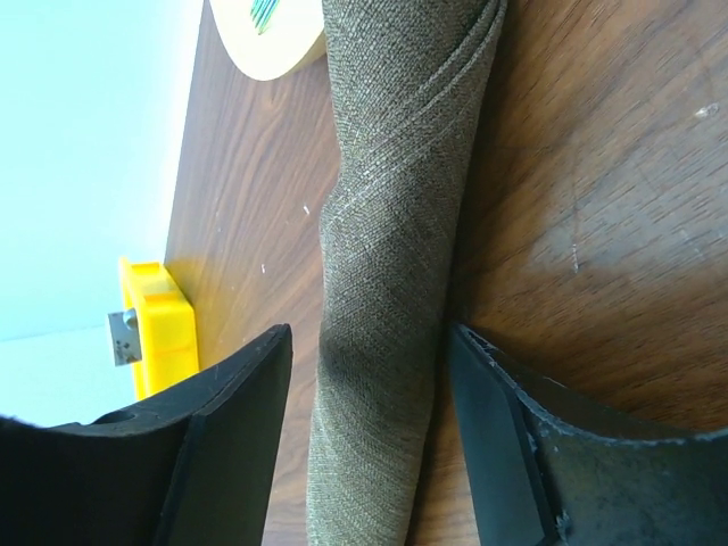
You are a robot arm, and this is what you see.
From the camera, how far is the thin olive-brown cloth napkin located at (411, 61)?
[A] 105 mm
[B] 193 mm
A
Which way is the thin olive-brown cloth napkin located at (411, 61), left or right of the gripper jaws?
[A] right
[B] left
A
